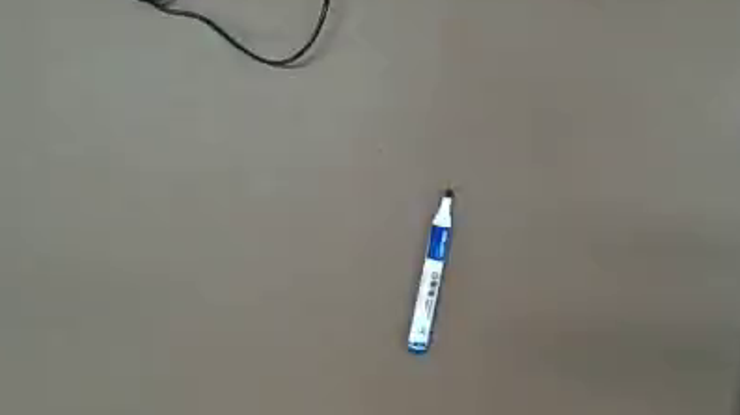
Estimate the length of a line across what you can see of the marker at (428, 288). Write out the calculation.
True size ~ 13.5 cm
Endpoints: (416, 352), (449, 189)
Apparent size = sqrt((449 - 416)**2 + (352 - 189)**2) = 166 px
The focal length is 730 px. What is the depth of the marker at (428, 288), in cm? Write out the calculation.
Distance = focal length * true size / apparent size = 730 * 13.5 / 166 = 59.4 cm
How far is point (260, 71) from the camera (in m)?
0.585
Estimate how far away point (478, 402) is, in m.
0.607
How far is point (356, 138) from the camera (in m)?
0.588
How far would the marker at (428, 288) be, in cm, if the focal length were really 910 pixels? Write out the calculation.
Distance = focal length * true size / apparent size = 910 * 13.5 / 166 = 74.0 cm
